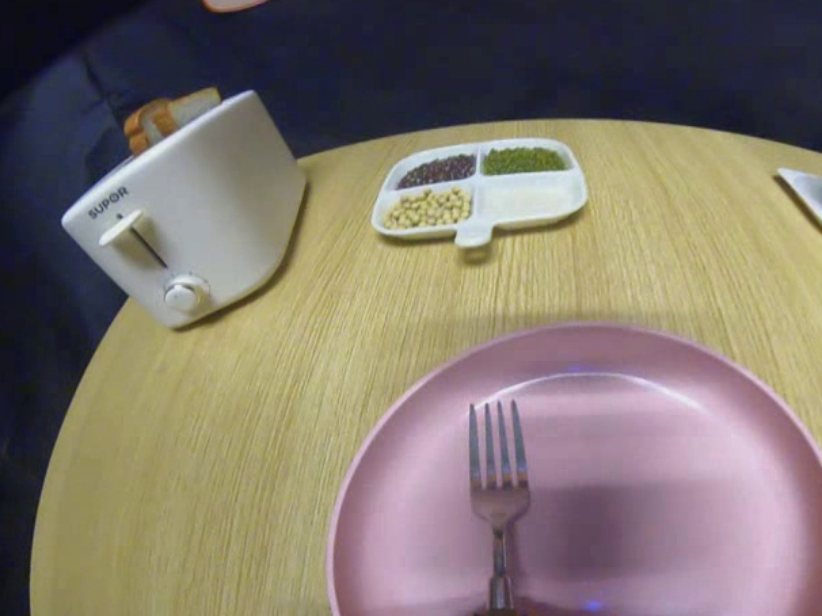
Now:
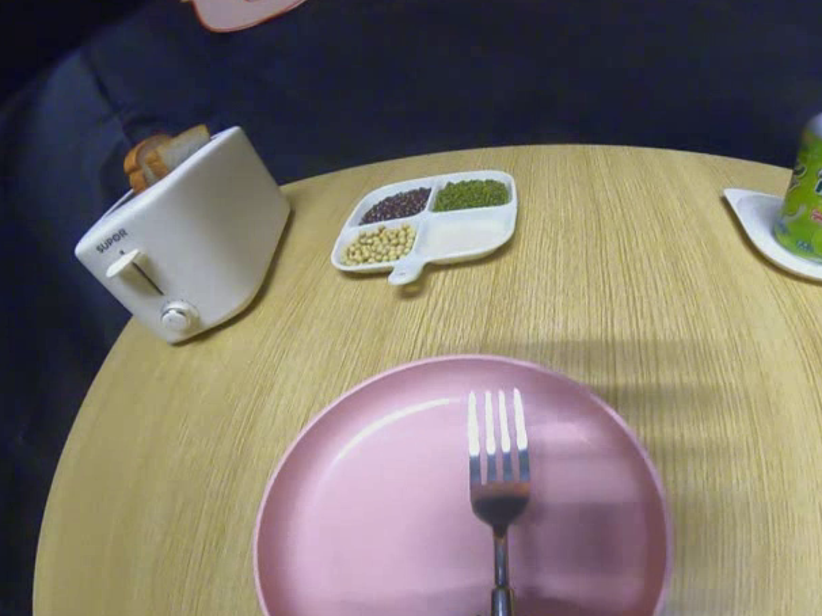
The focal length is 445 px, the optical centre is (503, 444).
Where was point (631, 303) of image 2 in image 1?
[725, 274]
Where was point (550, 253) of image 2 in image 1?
[625, 221]
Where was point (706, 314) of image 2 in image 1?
[796, 288]
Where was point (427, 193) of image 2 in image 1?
[472, 159]
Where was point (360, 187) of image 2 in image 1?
[385, 157]
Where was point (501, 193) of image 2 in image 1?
[556, 160]
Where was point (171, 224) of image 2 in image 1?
[180, 183]
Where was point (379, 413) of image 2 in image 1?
[475, 391]
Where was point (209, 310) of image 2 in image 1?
[222, 285]
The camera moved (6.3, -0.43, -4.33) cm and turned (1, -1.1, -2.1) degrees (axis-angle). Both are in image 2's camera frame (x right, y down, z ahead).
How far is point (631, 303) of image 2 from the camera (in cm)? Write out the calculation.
Match in image 1: (725, 274)
Lens distortion: too large to triangulate
Estimated depth ≈ 28.5 cm
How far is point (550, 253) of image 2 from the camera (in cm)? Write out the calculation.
Match in image 1: (625, 221)
Lens distortion: too large to triangulate
Estimated depth ≈ 32.2 cm
